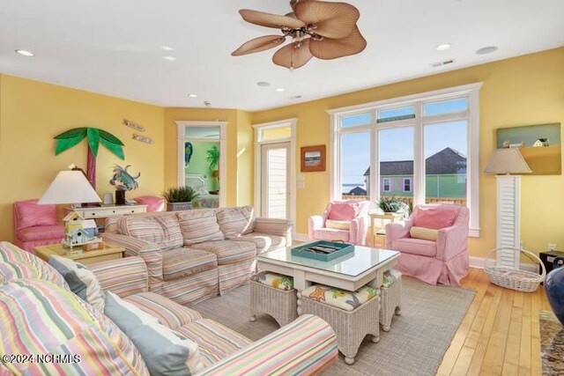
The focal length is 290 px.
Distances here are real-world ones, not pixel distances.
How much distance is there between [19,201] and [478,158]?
21.7 ft

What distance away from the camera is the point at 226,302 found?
2.80 metres

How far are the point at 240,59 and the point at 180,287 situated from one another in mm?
2829

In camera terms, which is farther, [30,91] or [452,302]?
[30,91]

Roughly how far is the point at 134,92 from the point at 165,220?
10.1ft

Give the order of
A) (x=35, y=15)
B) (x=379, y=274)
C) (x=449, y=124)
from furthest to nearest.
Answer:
(x=449, y=124)
(x=35, y=15)
(x=379, y=274)

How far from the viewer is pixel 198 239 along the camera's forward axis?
328 cm

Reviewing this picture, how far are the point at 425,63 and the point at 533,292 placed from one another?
2.99 metres

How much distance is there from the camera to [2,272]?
1023mm

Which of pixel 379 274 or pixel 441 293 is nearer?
pixel 379 274

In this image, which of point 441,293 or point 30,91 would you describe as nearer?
point 441,293

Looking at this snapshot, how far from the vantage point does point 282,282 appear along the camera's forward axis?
227cm

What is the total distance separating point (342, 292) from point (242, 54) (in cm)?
214

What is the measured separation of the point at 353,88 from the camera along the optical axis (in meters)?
4.96

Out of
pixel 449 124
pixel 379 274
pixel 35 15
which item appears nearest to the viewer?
pixel 379 274

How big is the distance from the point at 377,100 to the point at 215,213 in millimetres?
3257

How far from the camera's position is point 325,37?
2.26 meters

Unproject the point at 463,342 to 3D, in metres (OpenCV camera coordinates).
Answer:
(1.33, 1.14, 2.11)

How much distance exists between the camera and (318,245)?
2697 millimetres

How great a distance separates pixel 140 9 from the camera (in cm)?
265

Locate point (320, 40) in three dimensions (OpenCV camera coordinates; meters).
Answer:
(0.31, -1.20, 2.33)

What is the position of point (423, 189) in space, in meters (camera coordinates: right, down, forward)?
(2.18, 0.03, 4.43)

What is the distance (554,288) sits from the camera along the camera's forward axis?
6.68 feet
